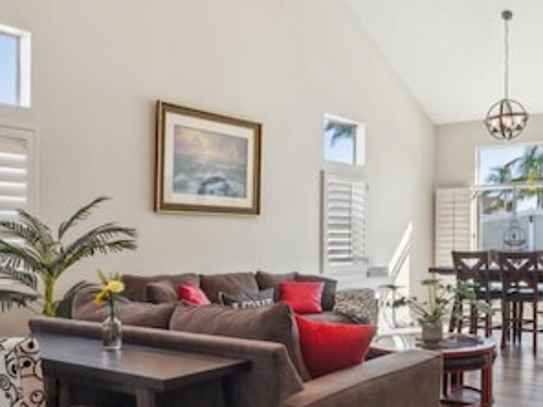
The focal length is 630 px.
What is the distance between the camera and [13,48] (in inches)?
196

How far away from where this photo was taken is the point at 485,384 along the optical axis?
4195mm

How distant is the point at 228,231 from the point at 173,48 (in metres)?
1.74

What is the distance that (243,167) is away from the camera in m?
6.43

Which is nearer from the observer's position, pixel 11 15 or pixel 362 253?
pixel 11 15

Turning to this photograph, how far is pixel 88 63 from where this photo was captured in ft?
17.3

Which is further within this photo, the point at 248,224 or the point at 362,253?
the point at 362,253

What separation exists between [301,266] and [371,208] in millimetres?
1521

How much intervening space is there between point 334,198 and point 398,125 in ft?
6.08

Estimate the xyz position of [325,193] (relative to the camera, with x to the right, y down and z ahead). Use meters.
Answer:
(0.64, -0.11, 7.32)

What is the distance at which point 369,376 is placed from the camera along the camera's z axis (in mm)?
2611

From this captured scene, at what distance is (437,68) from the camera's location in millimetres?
8183

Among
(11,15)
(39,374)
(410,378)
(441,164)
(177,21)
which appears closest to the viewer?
(39,374)

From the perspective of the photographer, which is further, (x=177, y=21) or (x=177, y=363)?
(x=177, y=21)

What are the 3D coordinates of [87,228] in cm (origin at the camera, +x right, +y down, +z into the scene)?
(-139, 21, 523)

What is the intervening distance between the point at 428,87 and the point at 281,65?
2697 millimetres

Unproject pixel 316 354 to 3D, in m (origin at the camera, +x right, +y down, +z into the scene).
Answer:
(0.20, 0.65, 2.68)

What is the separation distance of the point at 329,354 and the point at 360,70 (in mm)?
5809

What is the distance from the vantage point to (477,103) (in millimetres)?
8597

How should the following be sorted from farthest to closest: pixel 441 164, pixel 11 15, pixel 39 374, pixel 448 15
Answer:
1. pixel 441 164
2. pixel 448 15
3. pixel 11 15
4. pixel 39 374

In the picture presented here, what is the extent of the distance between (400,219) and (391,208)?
11.1 inches

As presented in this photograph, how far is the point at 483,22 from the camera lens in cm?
709

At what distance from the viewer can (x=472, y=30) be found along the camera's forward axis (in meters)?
7.27
